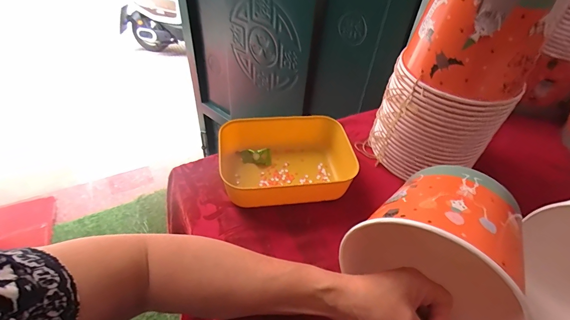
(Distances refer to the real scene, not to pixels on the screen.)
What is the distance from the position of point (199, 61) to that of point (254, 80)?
0.332 meters

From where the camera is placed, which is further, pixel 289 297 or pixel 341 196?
pixel 341 196

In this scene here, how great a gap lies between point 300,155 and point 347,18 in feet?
1.154

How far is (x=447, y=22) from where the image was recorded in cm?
36.2

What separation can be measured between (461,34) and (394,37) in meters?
0.290

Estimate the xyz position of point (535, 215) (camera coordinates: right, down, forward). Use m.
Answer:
(0.271, 0.060, 0.337)

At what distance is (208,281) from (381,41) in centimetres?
55.2

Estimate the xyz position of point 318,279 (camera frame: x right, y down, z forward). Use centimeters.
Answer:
(3.3, 11.7, 30.7)

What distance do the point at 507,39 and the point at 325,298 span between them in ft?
1.087

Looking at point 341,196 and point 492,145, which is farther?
point 492,145

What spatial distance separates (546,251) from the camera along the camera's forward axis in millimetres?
372

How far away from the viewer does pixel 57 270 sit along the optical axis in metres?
0.246

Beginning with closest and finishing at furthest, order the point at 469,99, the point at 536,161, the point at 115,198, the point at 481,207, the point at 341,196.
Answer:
the point at 481,207 < the point at 469,99 < the point at 341,196 < the point at 536,161 < the point at 115,198

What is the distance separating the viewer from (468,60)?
360 millimetres

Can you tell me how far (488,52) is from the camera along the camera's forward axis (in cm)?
34.6

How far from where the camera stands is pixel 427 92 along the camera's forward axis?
0.401 m

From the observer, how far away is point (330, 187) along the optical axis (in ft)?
1.382

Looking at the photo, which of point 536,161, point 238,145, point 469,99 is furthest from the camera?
point 536,161

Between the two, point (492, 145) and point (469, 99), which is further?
point (492, 145)

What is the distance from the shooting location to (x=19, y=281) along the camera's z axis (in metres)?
0.214

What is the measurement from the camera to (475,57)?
1.166 ft

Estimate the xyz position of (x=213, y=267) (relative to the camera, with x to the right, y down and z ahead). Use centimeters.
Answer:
(-7.2, 10.9, 31.6)

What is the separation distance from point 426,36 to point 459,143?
156 mm
